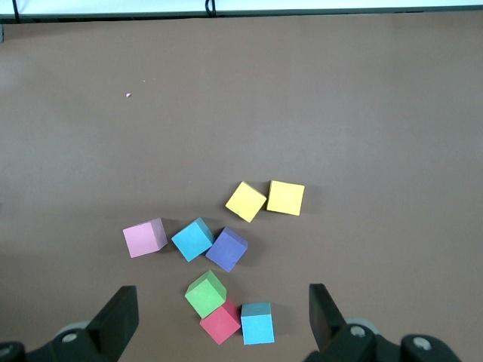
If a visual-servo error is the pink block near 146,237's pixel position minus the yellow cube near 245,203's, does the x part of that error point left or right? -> left
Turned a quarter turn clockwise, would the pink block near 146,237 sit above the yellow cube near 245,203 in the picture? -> yes
